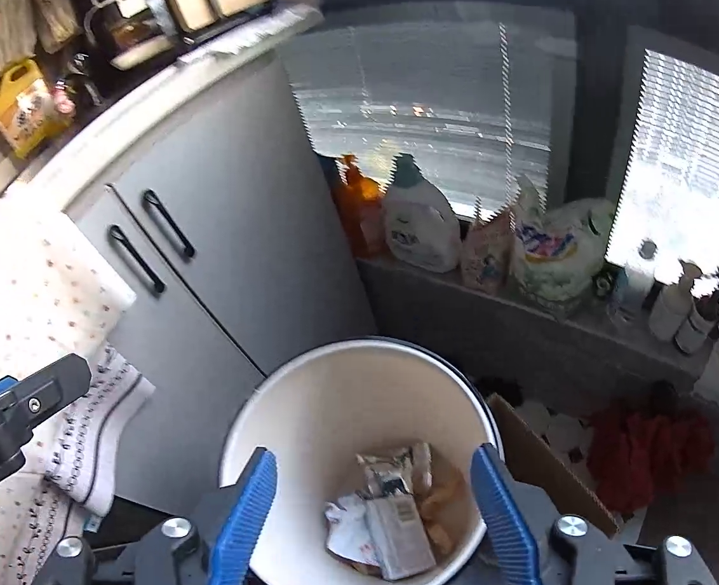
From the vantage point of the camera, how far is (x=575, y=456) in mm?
800

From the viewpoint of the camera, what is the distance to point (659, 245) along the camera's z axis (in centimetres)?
54.0

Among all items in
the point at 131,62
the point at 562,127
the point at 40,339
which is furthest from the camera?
the point at 562,127

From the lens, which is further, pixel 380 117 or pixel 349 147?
pixel 349 147

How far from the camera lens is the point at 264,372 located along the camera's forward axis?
0.72 meters

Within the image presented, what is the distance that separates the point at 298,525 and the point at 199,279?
360 mm

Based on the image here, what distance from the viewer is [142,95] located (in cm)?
40.4

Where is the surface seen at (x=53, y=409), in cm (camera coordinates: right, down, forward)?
(-12.5, 4.1, 11.7)

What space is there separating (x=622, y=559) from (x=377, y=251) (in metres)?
0.82

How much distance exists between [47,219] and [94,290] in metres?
0.10

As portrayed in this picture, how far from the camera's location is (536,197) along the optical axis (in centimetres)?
57.1

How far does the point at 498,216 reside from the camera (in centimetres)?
67.0

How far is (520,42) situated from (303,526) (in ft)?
2.36

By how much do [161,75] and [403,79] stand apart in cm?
40.1

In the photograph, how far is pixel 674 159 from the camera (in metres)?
0.43

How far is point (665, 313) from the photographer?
21.82 inches

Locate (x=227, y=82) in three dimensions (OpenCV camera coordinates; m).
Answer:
(-0.183, -0.299, 0.467)

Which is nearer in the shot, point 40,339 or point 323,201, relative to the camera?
point 40,339

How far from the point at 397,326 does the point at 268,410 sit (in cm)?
66.7

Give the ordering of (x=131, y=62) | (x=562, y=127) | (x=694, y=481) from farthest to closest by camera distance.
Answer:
(x=694, y=481) → (x=562, y=127) → (x=131, y=62)

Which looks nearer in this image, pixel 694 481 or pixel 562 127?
pixel 562 127

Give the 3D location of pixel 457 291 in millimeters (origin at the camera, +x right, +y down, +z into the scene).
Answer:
(199, -4, 779)

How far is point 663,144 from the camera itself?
1.412 feet
